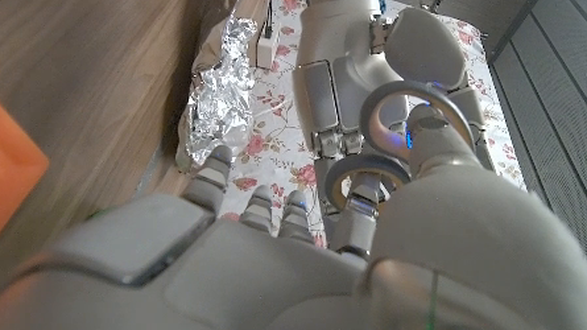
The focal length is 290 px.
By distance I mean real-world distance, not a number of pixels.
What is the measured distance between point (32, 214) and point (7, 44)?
9.8 cm

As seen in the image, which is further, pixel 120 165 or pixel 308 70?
pixel 120 165

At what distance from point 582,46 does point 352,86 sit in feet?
6.542

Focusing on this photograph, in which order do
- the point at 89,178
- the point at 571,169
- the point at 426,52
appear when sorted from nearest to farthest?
the point at 426,52 → the point at 89,178 → the point at 571,169

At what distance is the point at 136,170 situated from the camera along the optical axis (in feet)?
1.099

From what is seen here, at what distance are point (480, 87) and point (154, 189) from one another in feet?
3.495

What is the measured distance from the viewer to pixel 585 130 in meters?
1.298

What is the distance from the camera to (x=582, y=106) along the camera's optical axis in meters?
1.333

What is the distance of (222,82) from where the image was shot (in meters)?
0.497

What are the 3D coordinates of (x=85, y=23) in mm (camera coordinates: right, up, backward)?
(-146, 93, -232)

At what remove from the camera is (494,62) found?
6.811 ft

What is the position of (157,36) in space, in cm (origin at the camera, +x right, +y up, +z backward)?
(-13.9, 12.4, -33.0)

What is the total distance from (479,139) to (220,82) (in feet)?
1.355

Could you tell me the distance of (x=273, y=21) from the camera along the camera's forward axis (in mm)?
1026

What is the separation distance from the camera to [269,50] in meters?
0.861

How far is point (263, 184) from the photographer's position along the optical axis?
2.259 ft

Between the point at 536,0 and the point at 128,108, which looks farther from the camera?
the point at 536,0

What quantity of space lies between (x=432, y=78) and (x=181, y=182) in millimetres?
389

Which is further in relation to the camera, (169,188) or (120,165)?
(169,188)

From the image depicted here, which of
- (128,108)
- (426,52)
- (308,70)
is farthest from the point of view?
(128,108)

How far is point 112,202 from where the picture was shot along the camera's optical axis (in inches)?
11.92

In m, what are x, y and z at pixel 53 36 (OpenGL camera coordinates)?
(-0.150, 0.075, -0.209)

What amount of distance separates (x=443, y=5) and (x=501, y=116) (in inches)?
50.04
